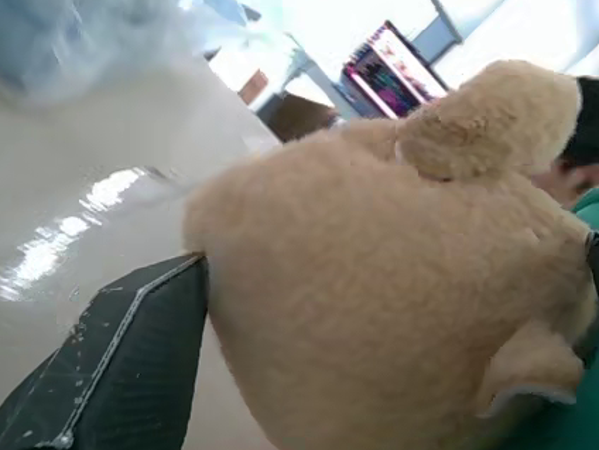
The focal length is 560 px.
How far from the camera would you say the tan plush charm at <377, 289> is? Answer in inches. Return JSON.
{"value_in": 3.8}
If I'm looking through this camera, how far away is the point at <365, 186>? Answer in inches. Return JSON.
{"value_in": 4.1}
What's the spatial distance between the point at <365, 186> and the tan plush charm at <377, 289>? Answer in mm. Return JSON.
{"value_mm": 20}
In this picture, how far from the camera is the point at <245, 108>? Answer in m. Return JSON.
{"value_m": 0.710}
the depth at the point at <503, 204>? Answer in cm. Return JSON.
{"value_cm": 10.2}
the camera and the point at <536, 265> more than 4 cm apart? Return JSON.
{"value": true}
